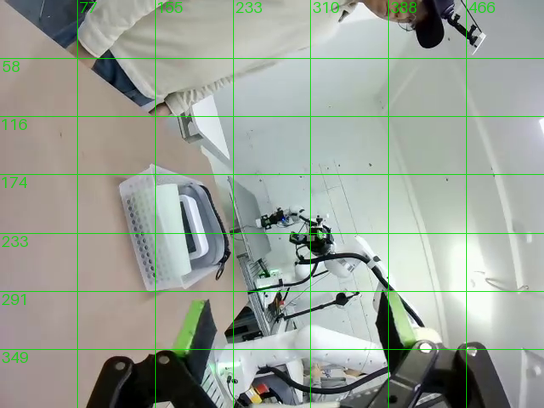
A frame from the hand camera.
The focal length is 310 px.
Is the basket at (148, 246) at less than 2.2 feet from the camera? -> Yes
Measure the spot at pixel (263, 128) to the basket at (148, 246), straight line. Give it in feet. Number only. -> 11.2
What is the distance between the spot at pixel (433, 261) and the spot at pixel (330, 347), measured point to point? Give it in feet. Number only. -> 10.4
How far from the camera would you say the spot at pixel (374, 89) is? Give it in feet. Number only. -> 10.9
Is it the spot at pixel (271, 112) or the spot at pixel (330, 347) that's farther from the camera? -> spot at pixel (271, 112)
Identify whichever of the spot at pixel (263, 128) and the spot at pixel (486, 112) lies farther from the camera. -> spot at pixel (263, 128)
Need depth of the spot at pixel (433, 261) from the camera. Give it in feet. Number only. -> 11.3
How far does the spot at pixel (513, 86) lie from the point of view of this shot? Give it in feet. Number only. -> 4.7
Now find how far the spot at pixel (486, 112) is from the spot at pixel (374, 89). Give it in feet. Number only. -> 5.6
